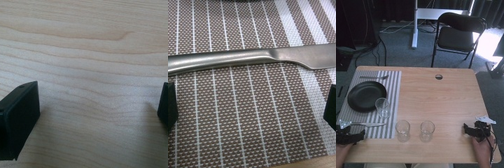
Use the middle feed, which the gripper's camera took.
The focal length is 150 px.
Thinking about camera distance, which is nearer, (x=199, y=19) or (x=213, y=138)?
(x=213, y=138)

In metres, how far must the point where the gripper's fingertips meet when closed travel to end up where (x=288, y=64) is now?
0.04

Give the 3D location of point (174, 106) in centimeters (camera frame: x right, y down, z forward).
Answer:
(-4.1, 1.2, 7.7)

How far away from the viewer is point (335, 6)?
154 millimetres

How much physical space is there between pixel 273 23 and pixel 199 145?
112 millimetres

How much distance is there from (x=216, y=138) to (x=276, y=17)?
11.2cm

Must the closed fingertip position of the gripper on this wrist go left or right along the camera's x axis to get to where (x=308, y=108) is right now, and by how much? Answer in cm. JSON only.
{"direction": "right", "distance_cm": 4.0}

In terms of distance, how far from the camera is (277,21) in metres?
0.14

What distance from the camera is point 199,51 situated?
0.11m

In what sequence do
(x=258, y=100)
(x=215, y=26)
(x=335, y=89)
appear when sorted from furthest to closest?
(x=215, y=26), (x=258, y=100), (x=335, y=89)

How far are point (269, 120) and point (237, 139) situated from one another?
24 mm

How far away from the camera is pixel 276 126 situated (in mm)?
98

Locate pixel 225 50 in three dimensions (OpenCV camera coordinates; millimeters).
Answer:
(-20, -24, 110)

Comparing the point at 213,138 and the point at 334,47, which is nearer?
the point at 213,138

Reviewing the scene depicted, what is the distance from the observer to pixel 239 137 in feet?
0.30

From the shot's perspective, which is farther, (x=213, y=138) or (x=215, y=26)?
(x=215, y=26)

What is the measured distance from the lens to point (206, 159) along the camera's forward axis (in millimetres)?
84

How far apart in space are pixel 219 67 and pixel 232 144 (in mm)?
53

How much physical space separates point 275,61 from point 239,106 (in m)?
0.04

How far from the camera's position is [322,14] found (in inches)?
5.80

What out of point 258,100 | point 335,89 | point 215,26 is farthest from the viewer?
point 215,26

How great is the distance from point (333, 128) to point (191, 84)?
8.9 centimetres

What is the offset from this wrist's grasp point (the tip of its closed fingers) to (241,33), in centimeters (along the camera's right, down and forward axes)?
(-0.7, -4.9, 1.1)

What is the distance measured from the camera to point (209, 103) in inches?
3.83

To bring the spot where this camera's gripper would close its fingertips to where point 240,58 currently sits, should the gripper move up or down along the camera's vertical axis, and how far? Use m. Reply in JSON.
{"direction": "up", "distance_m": 0.026}

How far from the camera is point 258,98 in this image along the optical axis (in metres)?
0.10

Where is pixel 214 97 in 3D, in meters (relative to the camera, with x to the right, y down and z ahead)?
(-0.025, 0.009, 0.100)
